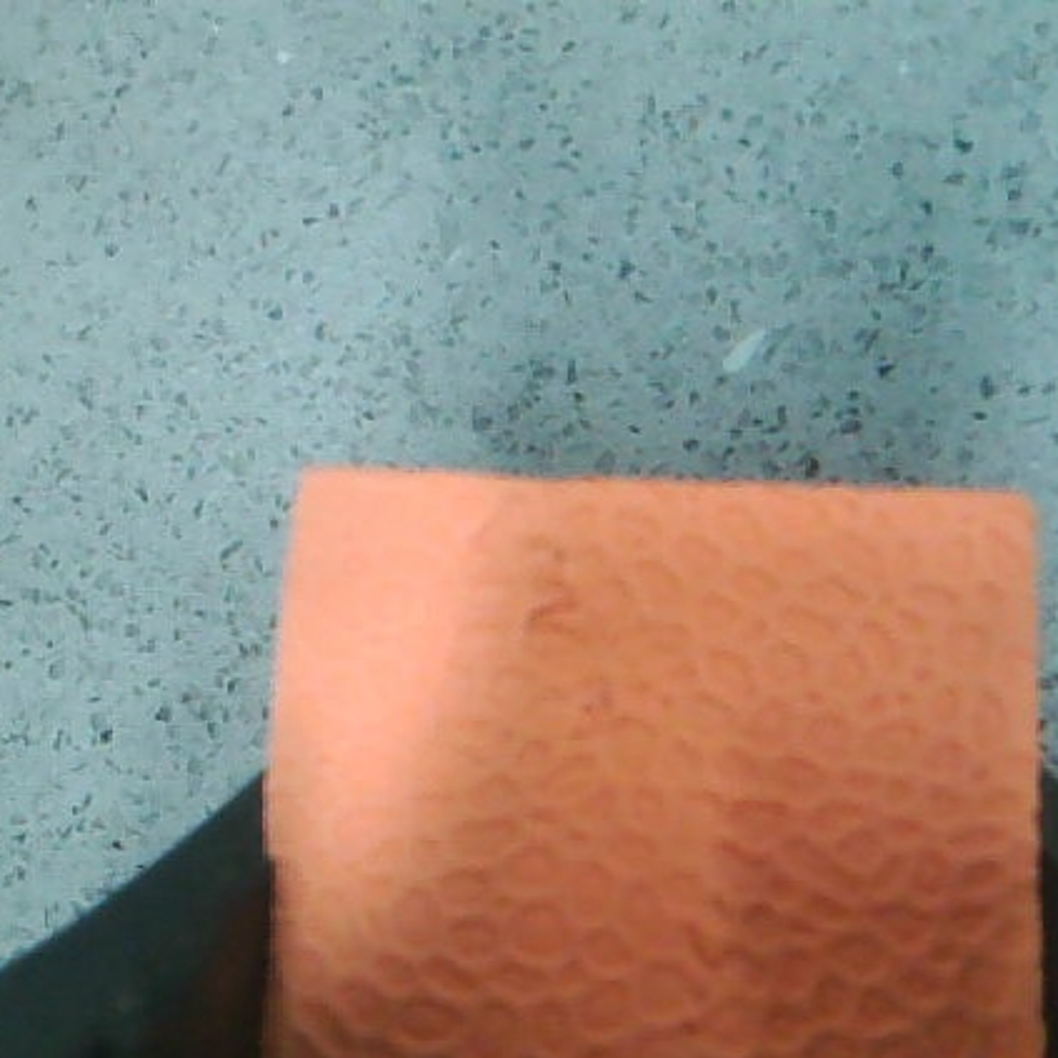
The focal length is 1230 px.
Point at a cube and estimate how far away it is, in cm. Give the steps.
Pixel: (659, 826)
Opposite edges: (266, 834), (1039, 834)
Size in the image = 1039 - 266 = 773 px
Real size ~ 5.6 cm
Distance from the camera = focal length * real size / size in the image = 1230 * 5.6 / 773 = 8.9 cm
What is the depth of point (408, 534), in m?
0.095
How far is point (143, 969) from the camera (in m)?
0.074
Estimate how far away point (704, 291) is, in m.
0.169
